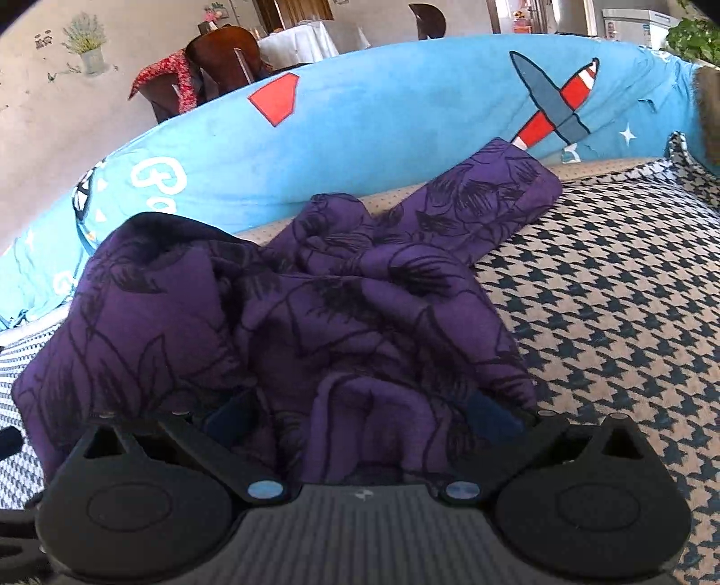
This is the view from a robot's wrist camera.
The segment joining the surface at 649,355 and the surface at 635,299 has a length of 4.7 centimeters.
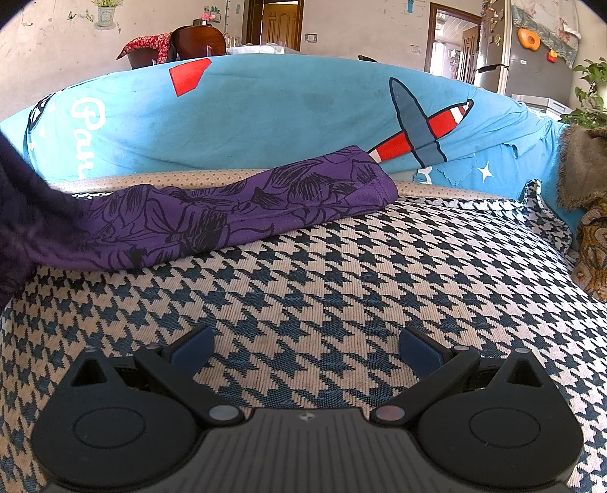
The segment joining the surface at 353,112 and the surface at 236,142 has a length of 14.8 centimeters.
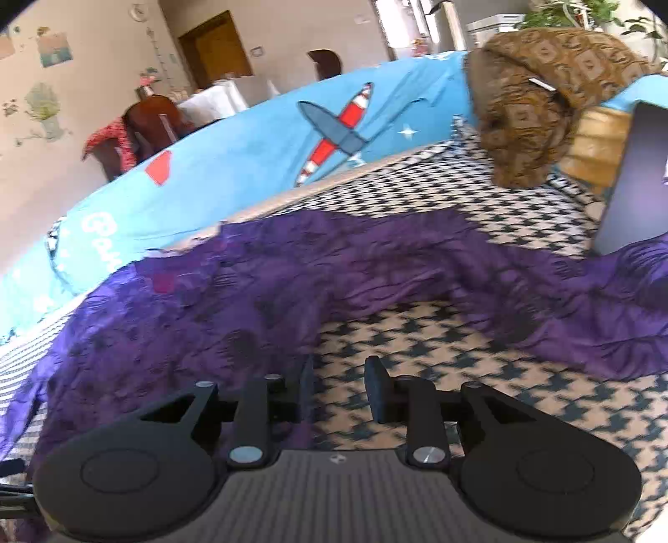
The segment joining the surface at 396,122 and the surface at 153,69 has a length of 300.1 centimeters.
